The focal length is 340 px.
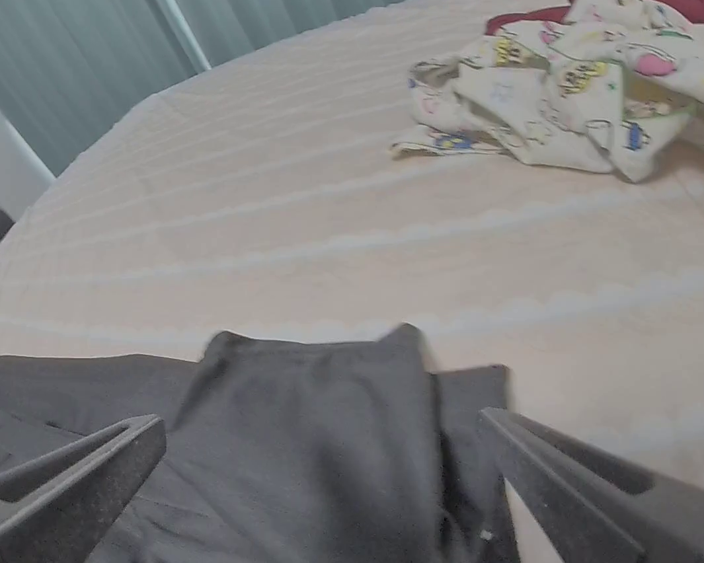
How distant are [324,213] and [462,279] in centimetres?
14.0

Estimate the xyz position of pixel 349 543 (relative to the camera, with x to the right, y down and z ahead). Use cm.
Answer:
(0.2, 11.7, 13.5)

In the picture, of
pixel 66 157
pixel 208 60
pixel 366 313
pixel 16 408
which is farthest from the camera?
pixel 66 157

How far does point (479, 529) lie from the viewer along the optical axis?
132 millimetres

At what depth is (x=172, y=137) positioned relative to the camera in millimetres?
617

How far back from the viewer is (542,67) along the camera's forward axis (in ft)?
0.851

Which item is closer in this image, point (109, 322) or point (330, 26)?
point (109, 322)

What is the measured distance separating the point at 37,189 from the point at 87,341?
2449mm

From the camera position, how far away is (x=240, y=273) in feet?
0.930

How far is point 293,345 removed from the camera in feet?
0.713

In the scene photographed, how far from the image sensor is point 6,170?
1478 millimetres

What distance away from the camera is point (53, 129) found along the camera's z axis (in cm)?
153.5

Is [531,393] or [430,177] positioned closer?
[531,393]

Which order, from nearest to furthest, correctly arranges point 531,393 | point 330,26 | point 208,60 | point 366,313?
point 531,393 → point 366,313 → point 330,26 → point 208,60

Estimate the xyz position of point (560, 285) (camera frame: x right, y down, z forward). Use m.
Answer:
(0.126, 0.004, 0.193)

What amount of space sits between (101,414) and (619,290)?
36.7cm

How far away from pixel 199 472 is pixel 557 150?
333 millimetres

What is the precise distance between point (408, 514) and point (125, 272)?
36.9 centimetres

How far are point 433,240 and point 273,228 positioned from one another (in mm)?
149

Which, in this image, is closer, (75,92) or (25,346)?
(25,346)

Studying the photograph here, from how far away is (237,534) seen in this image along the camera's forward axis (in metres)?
0.150

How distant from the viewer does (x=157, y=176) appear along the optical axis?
0.501m

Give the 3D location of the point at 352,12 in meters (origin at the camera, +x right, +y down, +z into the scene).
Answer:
(0.026, -1.075, 1.140)
